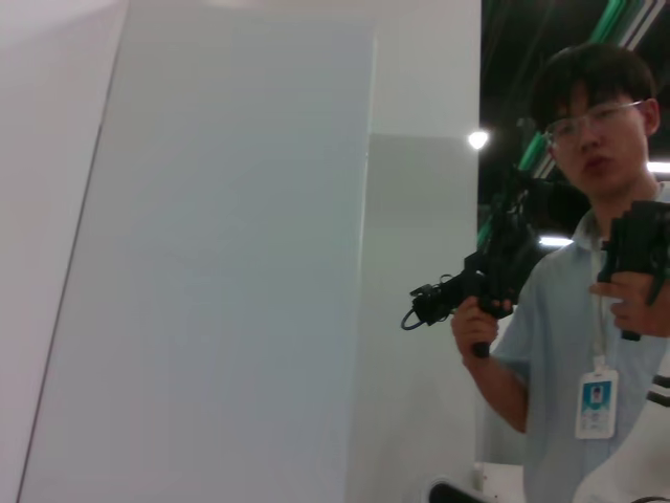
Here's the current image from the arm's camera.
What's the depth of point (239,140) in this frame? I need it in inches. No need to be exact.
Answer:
36 in
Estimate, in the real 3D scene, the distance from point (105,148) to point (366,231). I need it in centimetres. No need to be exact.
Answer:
94 cm
